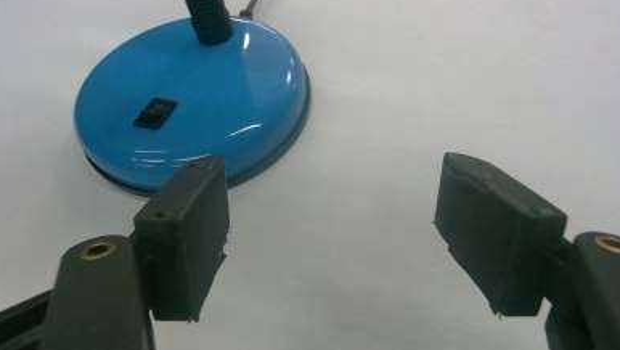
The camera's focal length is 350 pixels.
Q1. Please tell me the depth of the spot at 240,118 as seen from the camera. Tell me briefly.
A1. Approximately 18.3 centimeters.

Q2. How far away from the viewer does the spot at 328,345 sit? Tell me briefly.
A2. Roughly 13.8 centimeters from the viewpoint.

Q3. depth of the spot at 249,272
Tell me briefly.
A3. Approximately 15.8 centimeters.

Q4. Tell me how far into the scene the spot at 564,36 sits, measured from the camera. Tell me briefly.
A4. The spot at 564,36 sits about 24.7 centimeters away.

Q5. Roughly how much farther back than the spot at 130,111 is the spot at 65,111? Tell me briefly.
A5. The spot at 65,111 is farther by 4.1 centimeters.

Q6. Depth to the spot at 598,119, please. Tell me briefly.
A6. Somewhere near 20.0 centimeters.

